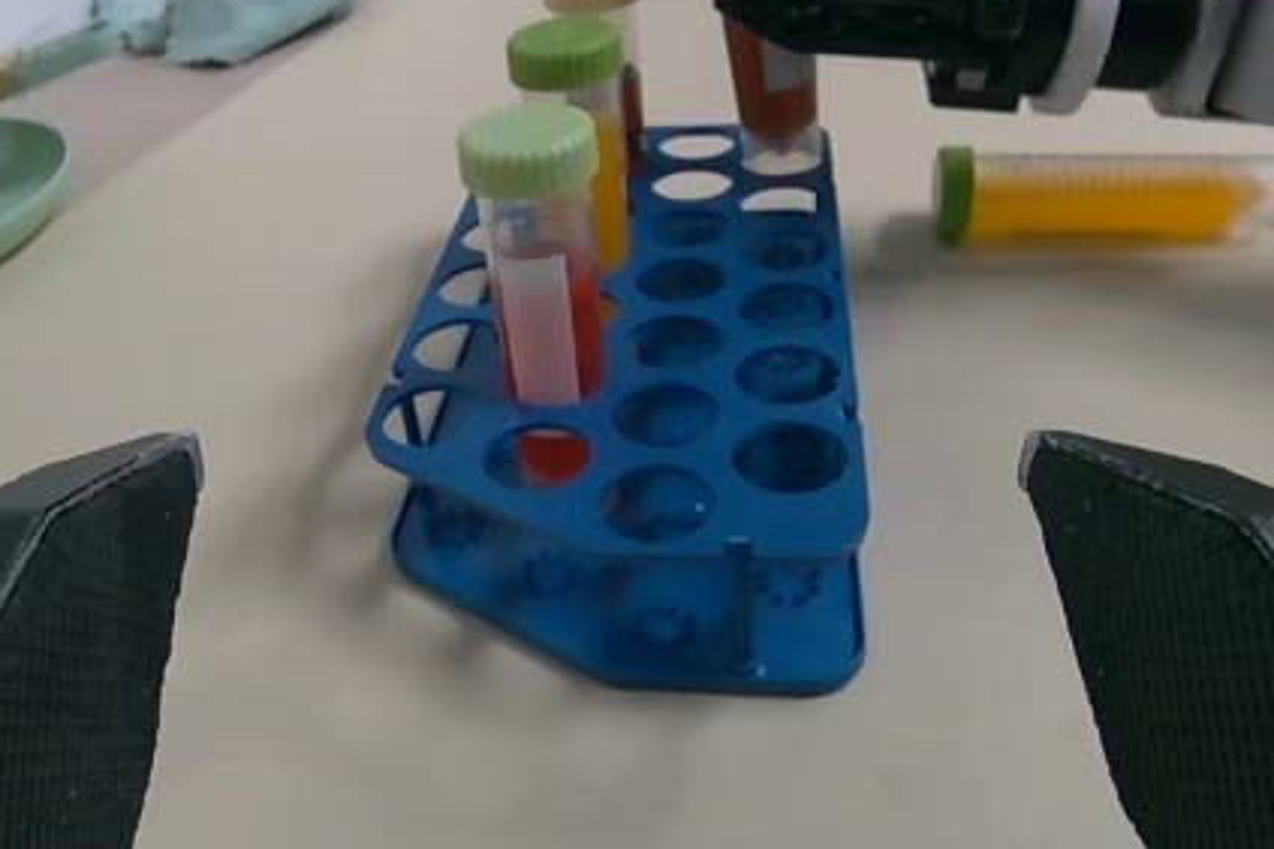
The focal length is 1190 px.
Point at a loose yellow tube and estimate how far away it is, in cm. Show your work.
Location: (1106, 194)
Edges: (935, 197), (1269, 197)
Span in the image = 1269 - 935 = 334 px
True span ≈ 11.4 cm
Depth = focal length × true span / span in the image = 1190 × 11.4 / 334 = 40.6 cm
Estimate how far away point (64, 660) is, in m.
0.075
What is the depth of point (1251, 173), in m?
0.420
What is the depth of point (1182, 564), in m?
0.080
